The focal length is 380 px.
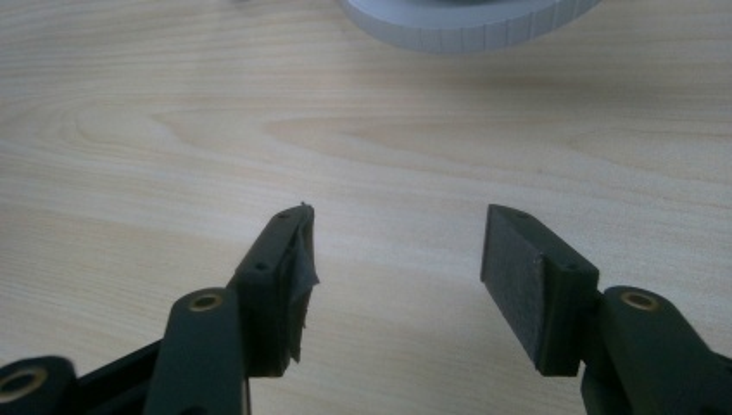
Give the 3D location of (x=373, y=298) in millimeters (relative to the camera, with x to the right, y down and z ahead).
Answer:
(3, 36, 151)

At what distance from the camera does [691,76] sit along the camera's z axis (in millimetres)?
148

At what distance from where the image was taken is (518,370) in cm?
12.8

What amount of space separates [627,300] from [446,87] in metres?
0.133

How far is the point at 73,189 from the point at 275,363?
22.4cm

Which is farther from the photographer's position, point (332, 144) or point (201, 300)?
point (332, 144)

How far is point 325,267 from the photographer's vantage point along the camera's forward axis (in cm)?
16.1

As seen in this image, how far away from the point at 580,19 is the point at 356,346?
17.5 centimetres

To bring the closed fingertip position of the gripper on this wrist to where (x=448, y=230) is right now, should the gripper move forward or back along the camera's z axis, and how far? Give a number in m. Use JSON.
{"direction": "forward", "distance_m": 0.040}

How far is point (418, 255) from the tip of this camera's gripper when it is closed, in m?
0.044

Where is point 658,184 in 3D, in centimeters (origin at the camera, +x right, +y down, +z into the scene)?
(10.8, -0.8, 13.7)

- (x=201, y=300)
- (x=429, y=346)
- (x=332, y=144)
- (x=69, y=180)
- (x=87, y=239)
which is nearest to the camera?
(x=201, y=300)

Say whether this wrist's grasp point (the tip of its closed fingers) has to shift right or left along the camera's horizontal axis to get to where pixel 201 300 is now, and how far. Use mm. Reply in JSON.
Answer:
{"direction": "left", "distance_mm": 38}

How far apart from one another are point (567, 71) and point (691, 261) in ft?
0.292

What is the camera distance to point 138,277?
0.614 ft

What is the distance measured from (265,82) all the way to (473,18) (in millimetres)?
116

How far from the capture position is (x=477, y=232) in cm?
14.9

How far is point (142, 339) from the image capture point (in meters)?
0.173

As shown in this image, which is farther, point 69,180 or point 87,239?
point 69,180

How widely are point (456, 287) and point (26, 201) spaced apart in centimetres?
26.4

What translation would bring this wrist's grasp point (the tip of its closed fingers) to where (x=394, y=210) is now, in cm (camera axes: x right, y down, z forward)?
(0.4, -0.5, 5.0)

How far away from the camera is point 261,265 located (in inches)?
2.85

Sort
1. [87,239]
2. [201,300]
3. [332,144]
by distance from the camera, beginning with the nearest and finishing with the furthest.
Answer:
[201,300]
[332,144]
[87,239]

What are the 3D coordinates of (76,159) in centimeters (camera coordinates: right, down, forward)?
(-18.1, -3.0, 23.4)

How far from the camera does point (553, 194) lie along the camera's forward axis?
0.146 metres

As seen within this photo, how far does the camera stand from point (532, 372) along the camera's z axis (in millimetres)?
127
